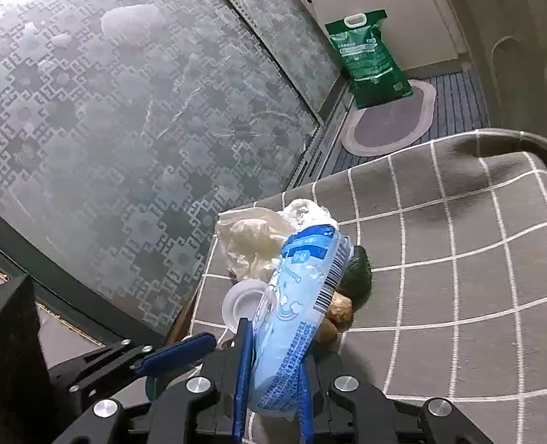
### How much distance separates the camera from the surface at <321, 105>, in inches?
47.1 inches.

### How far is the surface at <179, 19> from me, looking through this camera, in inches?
That's 26.7 inches.

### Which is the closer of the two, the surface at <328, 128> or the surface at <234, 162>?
The surface at <234, 162> sits closer.

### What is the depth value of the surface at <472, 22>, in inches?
Close to 11.8 inches.

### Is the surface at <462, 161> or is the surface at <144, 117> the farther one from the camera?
The more distant is the surface at <144, 117>.

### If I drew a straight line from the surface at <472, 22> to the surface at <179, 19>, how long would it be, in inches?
They're about 27.7 inches apart.

